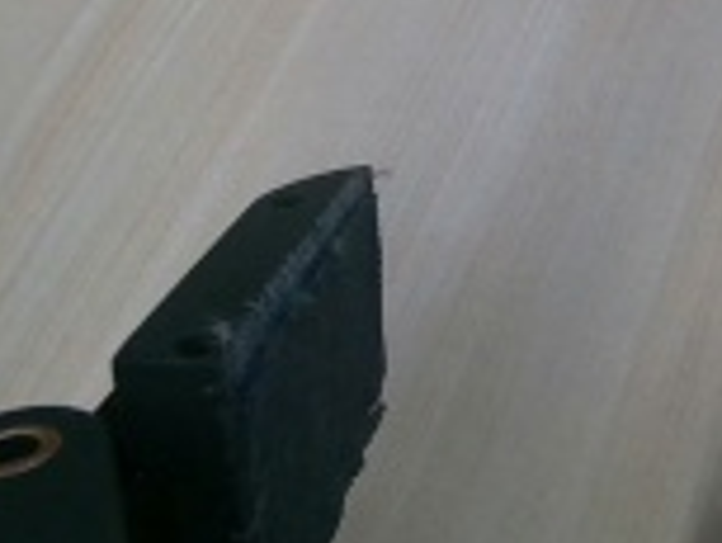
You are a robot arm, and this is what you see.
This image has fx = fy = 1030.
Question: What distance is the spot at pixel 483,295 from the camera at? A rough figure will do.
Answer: Around 0.16m.

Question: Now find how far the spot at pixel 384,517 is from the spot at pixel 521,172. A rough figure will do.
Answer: Around 0.06m.

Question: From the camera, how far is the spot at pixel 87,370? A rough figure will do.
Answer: Around 0.17m.

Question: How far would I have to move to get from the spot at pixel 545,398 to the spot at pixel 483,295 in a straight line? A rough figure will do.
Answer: Around 0.02m.

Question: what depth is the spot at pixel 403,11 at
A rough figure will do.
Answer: Around 0.19m.

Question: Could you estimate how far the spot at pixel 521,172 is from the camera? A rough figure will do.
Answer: Around 0.17m.

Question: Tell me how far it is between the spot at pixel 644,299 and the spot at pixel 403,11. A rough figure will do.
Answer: Around 0.07m.

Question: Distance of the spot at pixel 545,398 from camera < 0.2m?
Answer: Yes.

